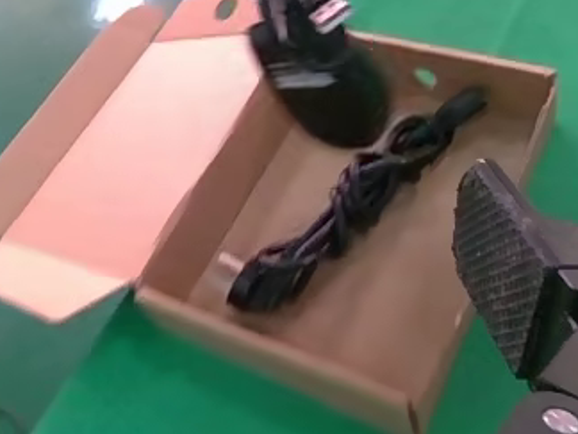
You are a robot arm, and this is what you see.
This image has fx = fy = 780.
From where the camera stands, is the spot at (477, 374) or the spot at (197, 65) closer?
The spot at (477, 374)

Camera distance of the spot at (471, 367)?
471 mm

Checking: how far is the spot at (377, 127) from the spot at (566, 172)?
121 mm

